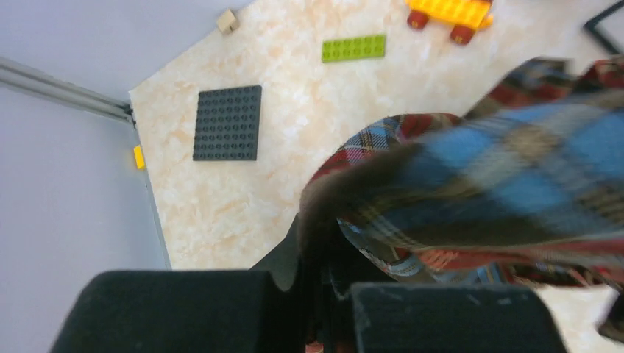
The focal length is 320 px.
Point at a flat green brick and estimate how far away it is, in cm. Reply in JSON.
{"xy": [354, 48], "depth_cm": 47.5}
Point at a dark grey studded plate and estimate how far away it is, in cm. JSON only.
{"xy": [227, 123], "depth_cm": 54.8}
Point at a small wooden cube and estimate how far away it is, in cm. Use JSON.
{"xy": [227, 20], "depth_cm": 56.5}
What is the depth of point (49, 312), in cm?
43.6
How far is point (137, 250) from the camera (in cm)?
59.6
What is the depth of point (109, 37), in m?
0.536
